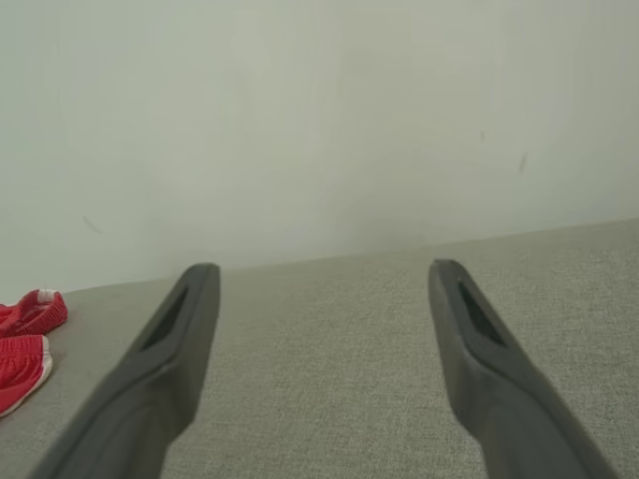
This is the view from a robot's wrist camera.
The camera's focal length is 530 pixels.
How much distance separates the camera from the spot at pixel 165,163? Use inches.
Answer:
24.5in.
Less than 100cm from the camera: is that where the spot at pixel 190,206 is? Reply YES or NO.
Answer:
YES.
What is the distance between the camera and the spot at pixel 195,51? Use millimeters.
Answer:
542mm.
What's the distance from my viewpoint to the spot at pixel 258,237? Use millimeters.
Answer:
627mm.
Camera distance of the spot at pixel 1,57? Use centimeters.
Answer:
63.7cm.
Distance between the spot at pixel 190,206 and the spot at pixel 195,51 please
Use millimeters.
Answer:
186mm.
